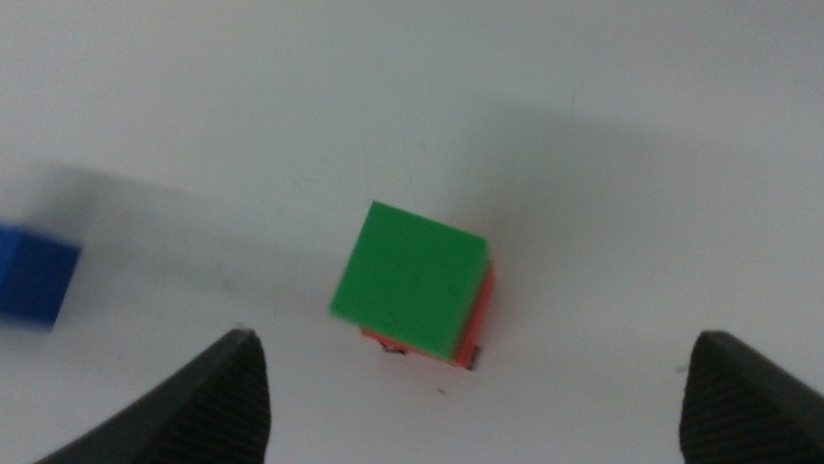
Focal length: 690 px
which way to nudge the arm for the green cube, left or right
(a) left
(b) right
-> a
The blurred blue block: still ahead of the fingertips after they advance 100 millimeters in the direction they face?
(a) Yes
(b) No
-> a
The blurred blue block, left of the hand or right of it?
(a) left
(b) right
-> a
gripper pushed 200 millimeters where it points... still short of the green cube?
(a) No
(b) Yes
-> a
